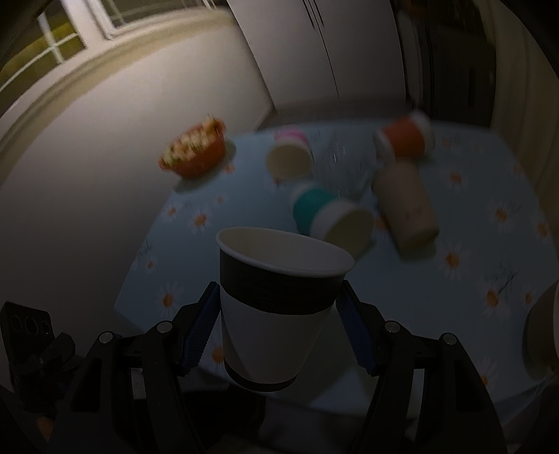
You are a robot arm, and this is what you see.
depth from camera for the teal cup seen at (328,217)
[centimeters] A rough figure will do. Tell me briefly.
That's 20 centimetres.
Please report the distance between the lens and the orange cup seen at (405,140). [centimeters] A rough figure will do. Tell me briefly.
Roughly 25 centimetres from the viewpoint.
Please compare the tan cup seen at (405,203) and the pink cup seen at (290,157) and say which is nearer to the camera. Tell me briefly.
The tan cup is closer.
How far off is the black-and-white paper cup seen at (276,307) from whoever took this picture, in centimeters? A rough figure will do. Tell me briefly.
Roughly 8 centimetres.
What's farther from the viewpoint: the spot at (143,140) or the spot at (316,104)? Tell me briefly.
The spot at (316,104) is further.
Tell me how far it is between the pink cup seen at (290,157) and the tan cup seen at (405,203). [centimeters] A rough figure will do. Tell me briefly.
approx 19 centimetres
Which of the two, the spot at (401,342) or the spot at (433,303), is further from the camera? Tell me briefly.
The spot at (433,303) is further away.
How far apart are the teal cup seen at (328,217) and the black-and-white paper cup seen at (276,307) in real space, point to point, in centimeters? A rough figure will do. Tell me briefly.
Around 13 centimetres, point to point.
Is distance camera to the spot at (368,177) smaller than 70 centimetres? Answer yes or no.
Yes
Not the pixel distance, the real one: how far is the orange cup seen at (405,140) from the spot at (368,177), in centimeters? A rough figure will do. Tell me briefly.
Looks like 9 centimetres.
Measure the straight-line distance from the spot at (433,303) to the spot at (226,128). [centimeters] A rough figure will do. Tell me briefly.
They're about 119 centimetres apart.
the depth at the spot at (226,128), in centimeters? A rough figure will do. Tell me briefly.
It's 106 centimetres away.
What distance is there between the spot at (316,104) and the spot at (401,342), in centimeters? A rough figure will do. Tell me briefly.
Roughly 167 centimetres in a straight line.
